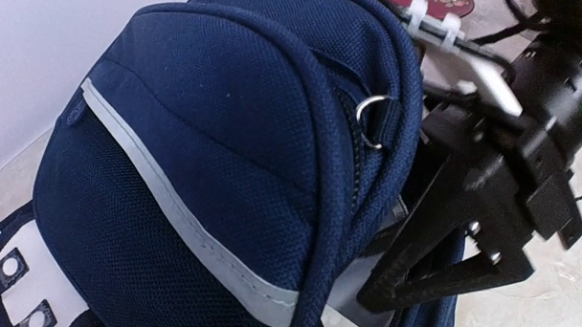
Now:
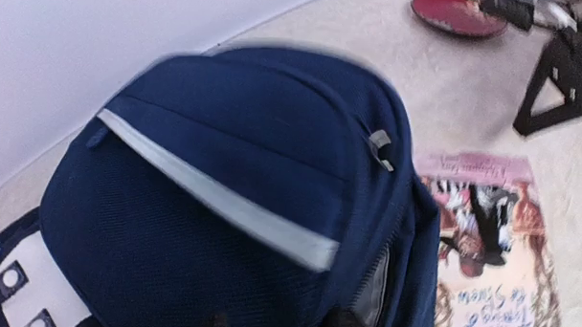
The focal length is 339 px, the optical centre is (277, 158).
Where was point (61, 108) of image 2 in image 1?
[33, 105]
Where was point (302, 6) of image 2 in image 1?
out of view
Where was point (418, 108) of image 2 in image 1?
hidden
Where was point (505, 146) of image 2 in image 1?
hidden
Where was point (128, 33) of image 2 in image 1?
[95, 29]
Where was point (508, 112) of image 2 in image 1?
hidden
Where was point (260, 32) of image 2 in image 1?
hidden
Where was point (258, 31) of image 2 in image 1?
hidden
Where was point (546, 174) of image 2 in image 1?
hidden
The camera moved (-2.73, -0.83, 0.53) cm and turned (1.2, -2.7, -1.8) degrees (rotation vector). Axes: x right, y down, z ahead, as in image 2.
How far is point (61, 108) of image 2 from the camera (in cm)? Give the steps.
In image 1: (33, 105)
Lens distortion: too large to triangulate
Depth by eye ~ 42.0 cm
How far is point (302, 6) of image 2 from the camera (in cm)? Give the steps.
In image 1: out of view, so can't triangulate
Depth by eye ~ 54.5 cm
